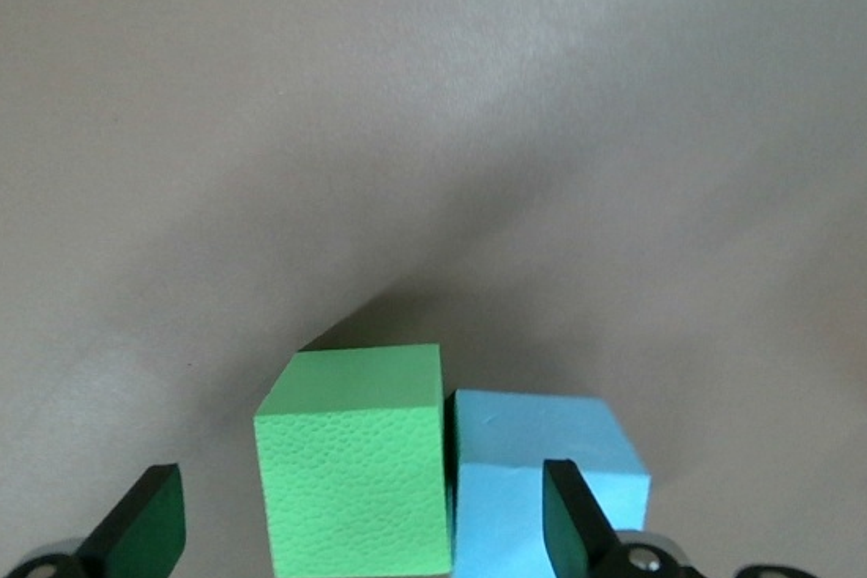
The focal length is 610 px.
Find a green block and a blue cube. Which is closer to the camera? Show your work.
Green block: pixel (349, 421), depth ≈ 19.5 cm
Blue cube: pixel (506, 430), depth ≈ 22.1 cm
Depths: 19.5 < 22.1
Closer to the camera: green block
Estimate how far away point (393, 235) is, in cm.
24.1
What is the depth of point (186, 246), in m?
0.25
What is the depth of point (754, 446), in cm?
24.9
